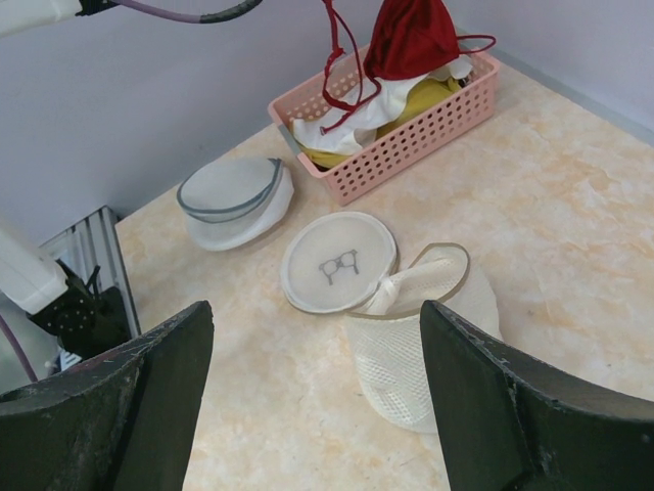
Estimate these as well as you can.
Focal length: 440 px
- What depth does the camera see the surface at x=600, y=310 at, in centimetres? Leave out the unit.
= 46.3
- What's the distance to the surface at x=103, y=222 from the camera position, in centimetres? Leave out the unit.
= 81.4
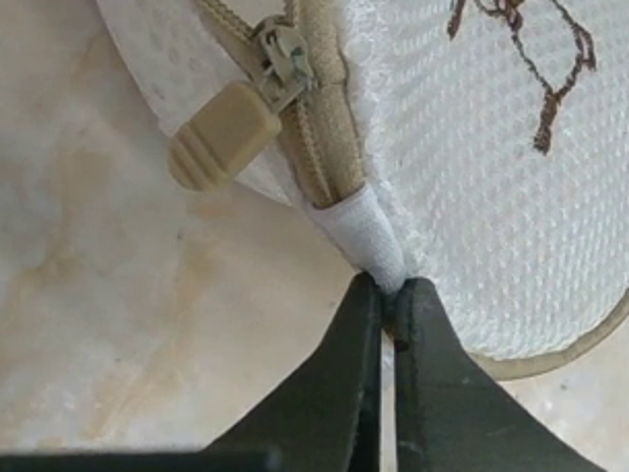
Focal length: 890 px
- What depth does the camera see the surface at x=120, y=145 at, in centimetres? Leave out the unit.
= 19.3
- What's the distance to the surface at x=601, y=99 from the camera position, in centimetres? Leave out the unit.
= 20.0
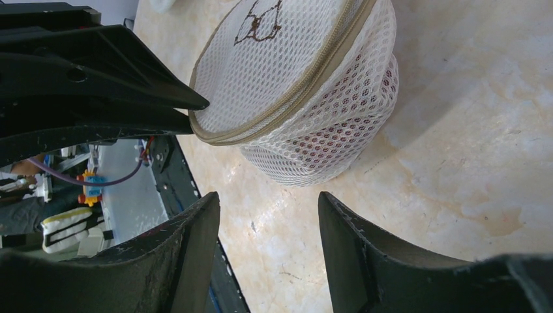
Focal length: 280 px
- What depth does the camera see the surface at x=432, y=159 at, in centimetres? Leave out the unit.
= 18.0
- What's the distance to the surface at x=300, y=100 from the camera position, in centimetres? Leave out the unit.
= 13.7
